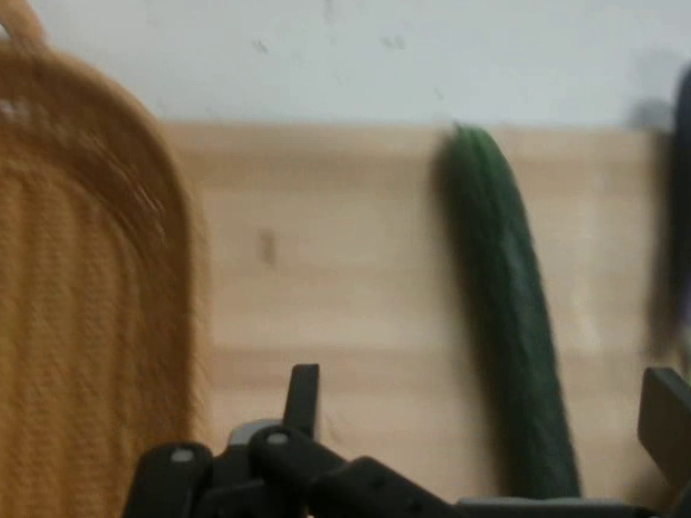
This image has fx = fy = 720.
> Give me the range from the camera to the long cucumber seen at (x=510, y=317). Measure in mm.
Approx. 378 millimetres
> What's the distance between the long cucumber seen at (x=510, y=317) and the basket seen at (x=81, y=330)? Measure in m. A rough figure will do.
Approx. 0.23 metres
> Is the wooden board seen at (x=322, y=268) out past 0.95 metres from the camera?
No
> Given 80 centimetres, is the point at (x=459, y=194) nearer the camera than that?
Yes
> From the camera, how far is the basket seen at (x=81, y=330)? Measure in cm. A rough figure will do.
Approx. 39 centimetres
